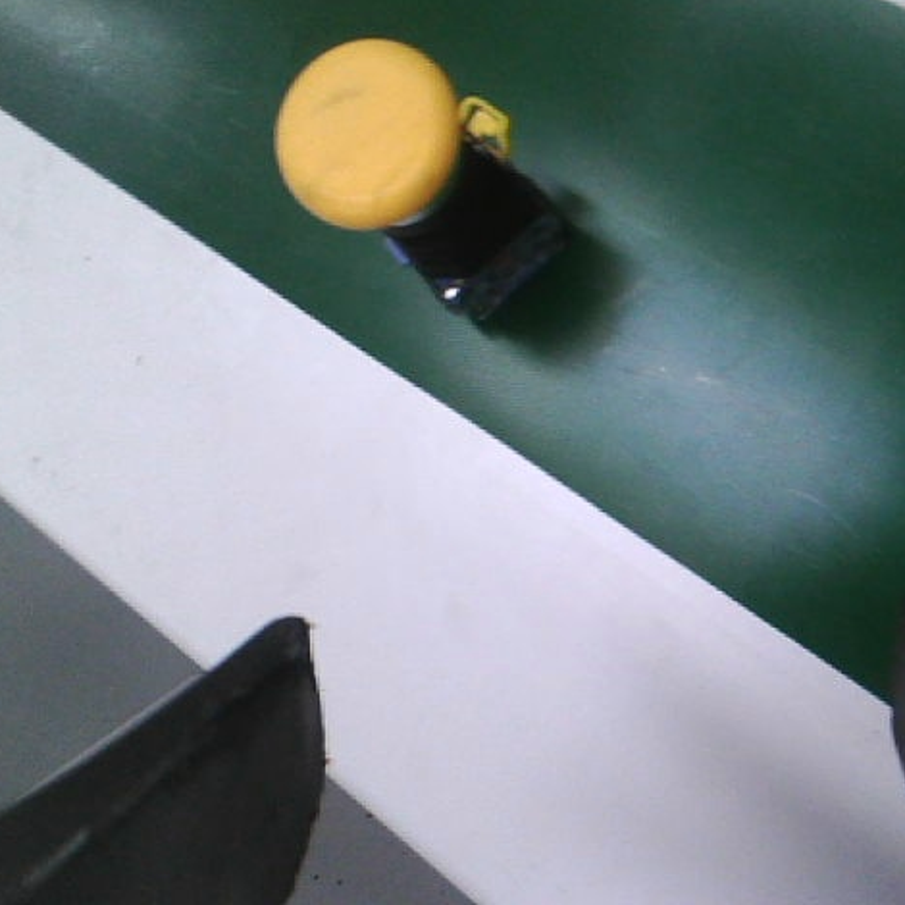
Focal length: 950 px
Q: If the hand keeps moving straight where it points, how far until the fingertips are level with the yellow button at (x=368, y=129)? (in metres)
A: 0.097 metres
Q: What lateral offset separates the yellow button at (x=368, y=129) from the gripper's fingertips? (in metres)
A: Left: 0.049 metres
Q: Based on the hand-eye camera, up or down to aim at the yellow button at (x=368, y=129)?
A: Up
